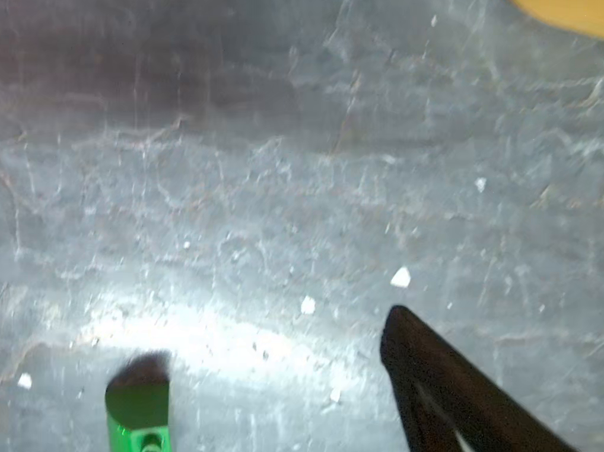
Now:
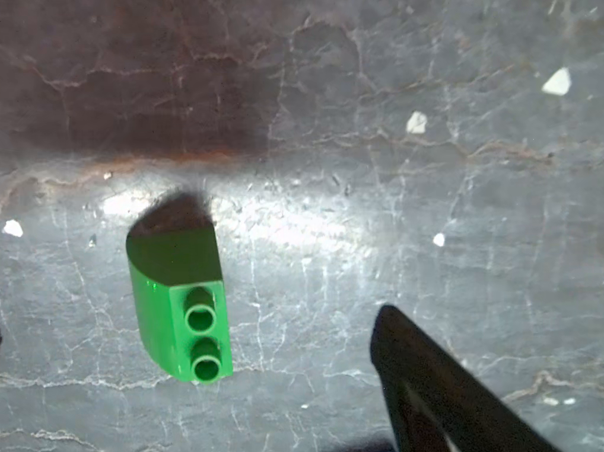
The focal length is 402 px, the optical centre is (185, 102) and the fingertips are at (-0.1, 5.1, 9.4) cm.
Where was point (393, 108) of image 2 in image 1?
[290, 295]
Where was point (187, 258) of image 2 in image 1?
[146, 409]
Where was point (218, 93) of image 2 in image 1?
[171, 284]
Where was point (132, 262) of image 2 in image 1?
[108, 409]
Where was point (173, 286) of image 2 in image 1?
[134, 430]
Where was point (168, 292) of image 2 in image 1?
[130, 436]
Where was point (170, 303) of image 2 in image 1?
[131, 445]
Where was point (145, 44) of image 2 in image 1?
[123, 250]
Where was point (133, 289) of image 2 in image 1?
[108, 432]
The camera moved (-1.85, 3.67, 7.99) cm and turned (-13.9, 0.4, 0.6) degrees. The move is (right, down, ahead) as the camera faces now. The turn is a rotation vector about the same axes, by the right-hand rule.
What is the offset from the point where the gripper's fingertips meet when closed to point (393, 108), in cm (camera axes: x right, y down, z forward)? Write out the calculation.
Same point in image 1: (290, 295)
Lens distortion: small
With the camera's turn undone = (290, 295) rotated by (13.9, -0.4, -0.6) degrees = (280, 184)
Parallax in x = 280 − 393 = -113 px
Pixels from centre = 280 − 185 = 95 px
Depth = (focal length × move right − pixels from centre × move ahead) ÷ parallax = (402 × (-1.85) − 95 × 7.99) ÷ (-113) = (-743.7 − 759.05) ÷ (-113) = -1502.75 ÷ (-113) = 13.3 cm
Right of the camera = (x − centre x) × depth ÷ focal length = (393 − 185) × 13.3 ÷ 402 = 6.9 cm
Down from the camera = (y − centre y) × depth ÷ focal length = (108 − 102) × 13.3 ÷ 402 = 0.2 cm
From the fingertips = (right, down, depth) − fingertips = (6.9, 0.2, 13.3) − (-0.1, 5.1, 9.4) = (7.0, -4.9, 3.9) cm
Is that point where the fingertips would close? no
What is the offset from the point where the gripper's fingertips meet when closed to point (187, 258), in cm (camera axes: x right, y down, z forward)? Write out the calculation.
Same point in image 1: (146, 409)
Lens distortion: small
With the camera's turn undone = (146, 409) rotated by (13.9, -0.4, -0.6) degrees = (151, 277)
Parallax in x = 151 − 187 = -36 px
Pixels from centre = 151 − 185 = -34 px
Depth = (focal length × move right − pixels from centre × move ahead) ÷ parallax = (402 × (-1.85) − (-34) × 7.99) ÷ (-36) = (-743.7 − (-271.66)) ÷ (-36) = -472.04 ÷ (-36) = 13.1 cm
Right of the camera ≈ 0.1 cm
Down from the camera ≈ 4.8 cm
From the fingertips = (right, down, depth) − fingertips = (0.1, 4.8, 13.1) − (-0.1, 5.1, 9.4) = (0.2, -0.3, 3.7) cm
Is that point where the fingertips would close? no
